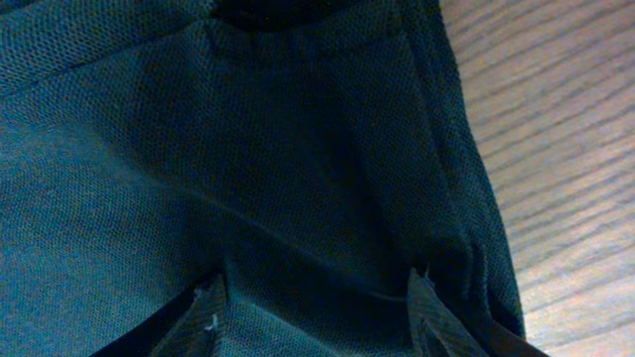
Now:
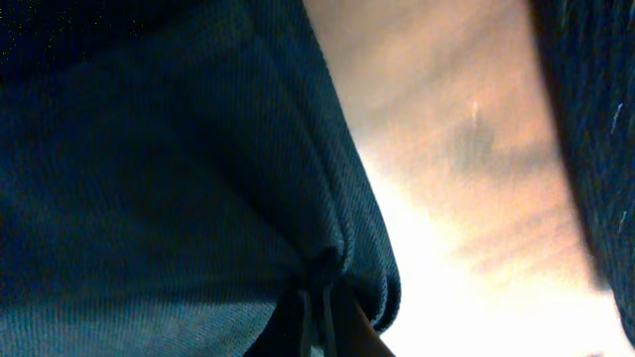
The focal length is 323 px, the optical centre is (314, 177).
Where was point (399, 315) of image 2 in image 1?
out of view
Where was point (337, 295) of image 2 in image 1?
on the gripper
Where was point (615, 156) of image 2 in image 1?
out of view
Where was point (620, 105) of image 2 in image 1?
out of view
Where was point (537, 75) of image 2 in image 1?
out of view
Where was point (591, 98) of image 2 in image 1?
out of view
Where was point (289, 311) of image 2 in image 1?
on the gripper
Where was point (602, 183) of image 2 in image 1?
out of view
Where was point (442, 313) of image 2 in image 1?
out of view
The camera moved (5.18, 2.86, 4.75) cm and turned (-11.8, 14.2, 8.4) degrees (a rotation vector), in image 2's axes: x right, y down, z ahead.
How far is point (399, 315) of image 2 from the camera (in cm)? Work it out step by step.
Match in image 1: out of view, so can't triangulate
Depth: about 12.2 cm
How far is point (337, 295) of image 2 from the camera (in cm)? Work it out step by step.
Match in image 1: it moves with the camera, so can't triangulate
Depth: about 7.4 cm
